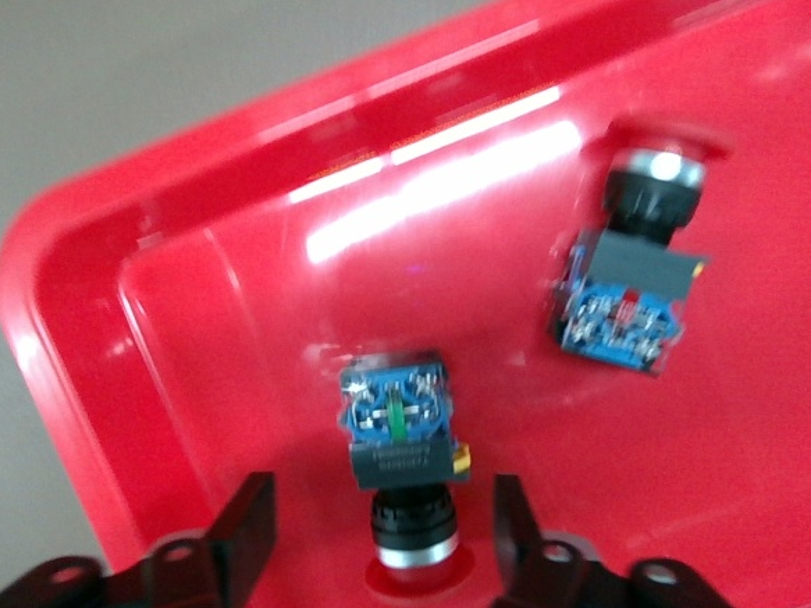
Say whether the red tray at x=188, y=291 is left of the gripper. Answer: Yes
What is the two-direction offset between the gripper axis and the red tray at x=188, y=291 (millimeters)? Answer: 74 millimeters left and 60 millimeters up
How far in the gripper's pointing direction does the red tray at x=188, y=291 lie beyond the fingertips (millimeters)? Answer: 38 millimeters
